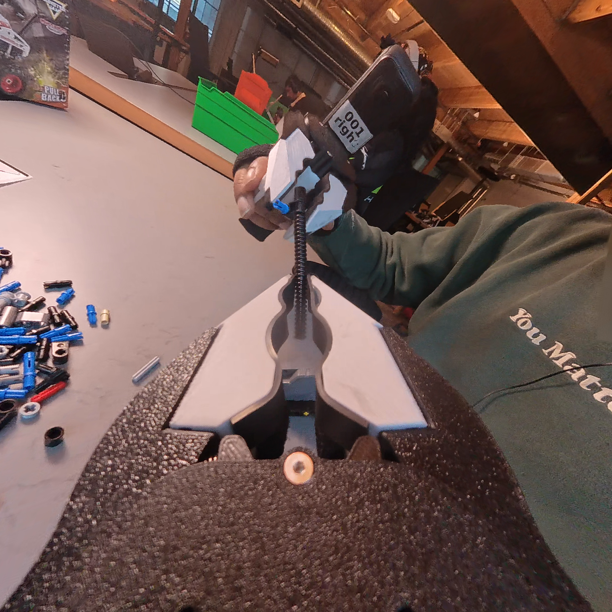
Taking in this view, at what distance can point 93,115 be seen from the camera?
1.508ft

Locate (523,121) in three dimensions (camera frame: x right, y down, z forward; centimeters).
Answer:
(298.5, -253.0, 352.3)

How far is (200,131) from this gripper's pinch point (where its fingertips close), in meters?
0.717

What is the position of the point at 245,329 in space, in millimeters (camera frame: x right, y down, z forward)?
(-23, 9, 96)

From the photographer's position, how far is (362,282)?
0.459 m

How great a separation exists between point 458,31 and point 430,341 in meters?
4.561

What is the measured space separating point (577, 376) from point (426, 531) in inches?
10.36

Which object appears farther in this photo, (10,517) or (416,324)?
(416,324)

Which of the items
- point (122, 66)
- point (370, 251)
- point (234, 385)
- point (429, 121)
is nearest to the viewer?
point (234, 385)

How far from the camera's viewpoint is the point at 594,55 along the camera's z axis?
2.994 m

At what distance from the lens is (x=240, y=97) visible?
8.365ft

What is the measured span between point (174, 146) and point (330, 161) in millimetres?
507

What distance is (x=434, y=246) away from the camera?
42.1 centimetres

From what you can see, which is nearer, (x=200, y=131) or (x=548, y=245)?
(x=548, y=245)

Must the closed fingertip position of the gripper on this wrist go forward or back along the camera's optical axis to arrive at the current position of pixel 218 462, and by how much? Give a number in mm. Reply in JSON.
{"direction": "back", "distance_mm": 96}

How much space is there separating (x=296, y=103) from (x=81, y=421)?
184.32 inches

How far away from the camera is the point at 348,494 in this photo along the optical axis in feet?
0.158

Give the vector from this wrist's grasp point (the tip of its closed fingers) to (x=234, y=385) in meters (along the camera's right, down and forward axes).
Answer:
(-0.021, 0.037, -0.078)

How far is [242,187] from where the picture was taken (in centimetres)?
21.4

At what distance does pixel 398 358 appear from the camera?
0.084 metres

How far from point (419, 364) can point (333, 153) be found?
229mm

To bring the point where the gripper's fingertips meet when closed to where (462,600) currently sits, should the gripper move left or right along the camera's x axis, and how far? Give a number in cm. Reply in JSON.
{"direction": "right", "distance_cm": 2.3}

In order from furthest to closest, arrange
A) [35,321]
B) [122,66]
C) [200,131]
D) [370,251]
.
[122,66] → [200,131] → [370,251] → [35,321]

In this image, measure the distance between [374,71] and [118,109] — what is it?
0.577 metres

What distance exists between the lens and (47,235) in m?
0.227

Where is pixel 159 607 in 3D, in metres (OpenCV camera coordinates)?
(-0.021, 0.043, 0.036)

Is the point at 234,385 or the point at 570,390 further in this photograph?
the point at 570,390
